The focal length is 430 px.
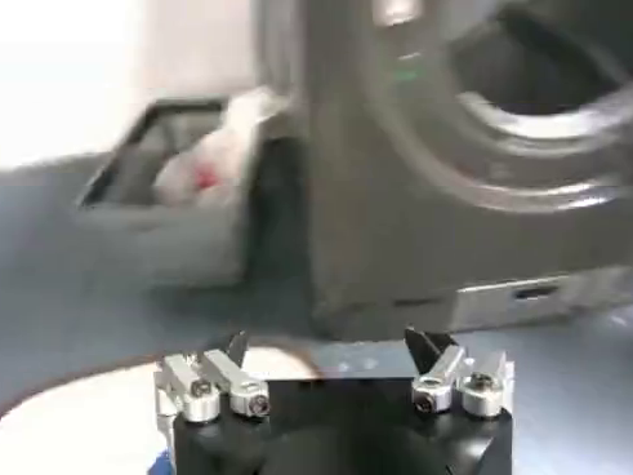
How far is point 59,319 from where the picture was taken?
2.576 feet

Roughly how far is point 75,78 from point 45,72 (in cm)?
6.5

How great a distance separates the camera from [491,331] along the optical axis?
0.756 m

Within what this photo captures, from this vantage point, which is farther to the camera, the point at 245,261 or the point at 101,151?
the point at 101,151

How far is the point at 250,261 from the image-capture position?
87.9 centimetres

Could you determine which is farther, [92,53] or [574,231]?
[92,53]

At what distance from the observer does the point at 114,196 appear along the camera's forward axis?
817 mm

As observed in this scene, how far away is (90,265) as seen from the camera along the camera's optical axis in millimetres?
887

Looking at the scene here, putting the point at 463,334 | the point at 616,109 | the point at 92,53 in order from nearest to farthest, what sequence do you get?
the point at 616,109
the point at 463,334
the point at 92,53

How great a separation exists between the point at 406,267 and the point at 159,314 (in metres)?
0.465

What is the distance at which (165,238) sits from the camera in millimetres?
739

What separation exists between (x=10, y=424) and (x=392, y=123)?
51.2 centimetres

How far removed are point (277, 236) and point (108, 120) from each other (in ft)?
2.002

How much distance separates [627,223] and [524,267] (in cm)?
16.4

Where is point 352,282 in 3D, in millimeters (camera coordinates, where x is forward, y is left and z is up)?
(632, -53, -66)

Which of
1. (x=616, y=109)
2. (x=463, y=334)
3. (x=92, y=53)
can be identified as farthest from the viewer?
(x=92, y=53)

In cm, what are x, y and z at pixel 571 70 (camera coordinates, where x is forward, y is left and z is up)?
(52.4, -31.3, 20.4)

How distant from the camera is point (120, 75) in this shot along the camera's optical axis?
3.580ft

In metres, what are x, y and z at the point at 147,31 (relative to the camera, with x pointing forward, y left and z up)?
(1.049, 0.419, 0.509)

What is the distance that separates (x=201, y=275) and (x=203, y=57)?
0.634 metres

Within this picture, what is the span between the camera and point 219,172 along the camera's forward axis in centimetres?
96.4

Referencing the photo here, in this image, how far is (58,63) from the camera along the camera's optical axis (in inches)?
40.91

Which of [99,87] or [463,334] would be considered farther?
[99,87]
